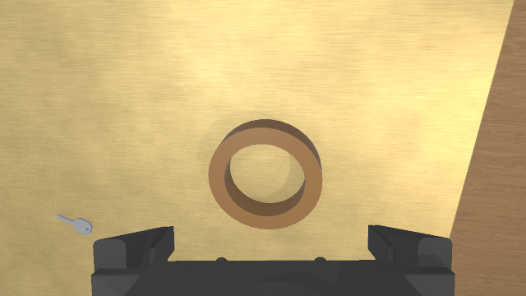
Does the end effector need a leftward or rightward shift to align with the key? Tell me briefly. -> I'm going with left.
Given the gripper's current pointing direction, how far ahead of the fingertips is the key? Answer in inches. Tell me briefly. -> Still 8.0 inches.
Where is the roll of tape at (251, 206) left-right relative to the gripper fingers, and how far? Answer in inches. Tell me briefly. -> I'd say 0.7 inches left.
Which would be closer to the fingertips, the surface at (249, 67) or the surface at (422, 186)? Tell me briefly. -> The surface at (249, 67) is the nearer one.
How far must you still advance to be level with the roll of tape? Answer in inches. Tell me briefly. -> 6.1 inches ahead.
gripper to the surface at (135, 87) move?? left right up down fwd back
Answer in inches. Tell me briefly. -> Looks like 5.1 inches left, 3.7 inches up and 5.7 inches forward.
